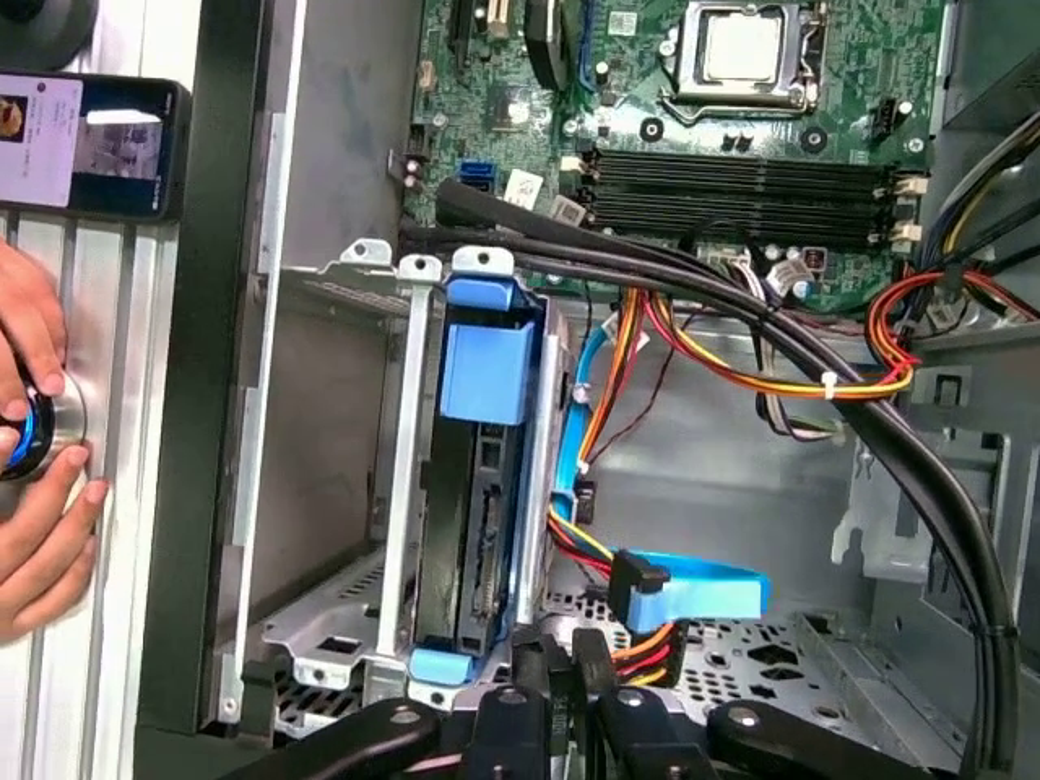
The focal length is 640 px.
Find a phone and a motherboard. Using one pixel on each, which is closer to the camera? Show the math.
Phone: pixel (91, 145), depth ≈ 35.9 cm
Motherboard: pixel (717, 122), depth ≈ 30.4 cm
Comparison: 30.4 < 35.9
Closer: motherboard
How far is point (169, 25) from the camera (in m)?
0.364
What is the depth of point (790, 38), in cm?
29.5
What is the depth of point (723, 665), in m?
0.256
